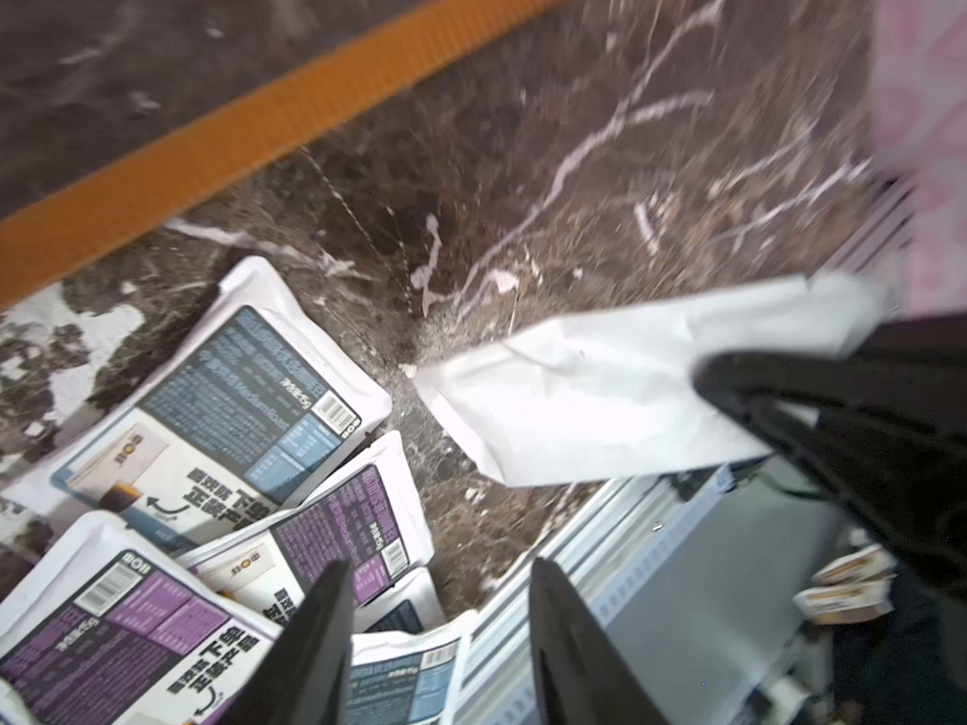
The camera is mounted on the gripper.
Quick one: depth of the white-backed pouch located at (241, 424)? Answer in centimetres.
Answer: 18.4
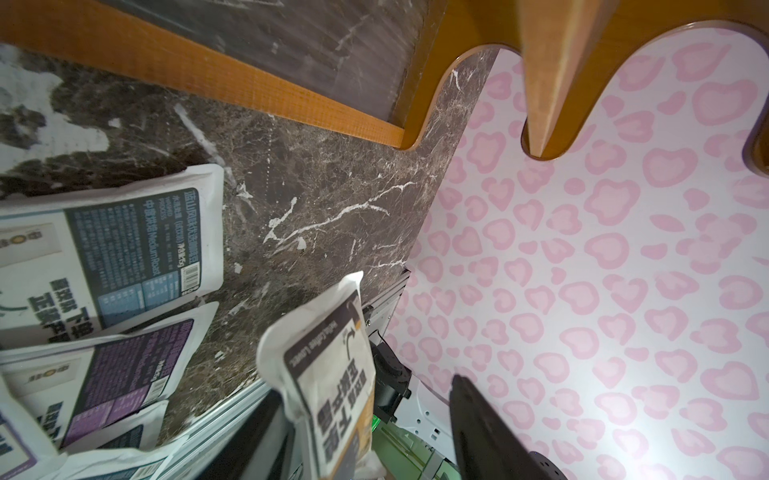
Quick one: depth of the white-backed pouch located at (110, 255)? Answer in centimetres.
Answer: 13.6
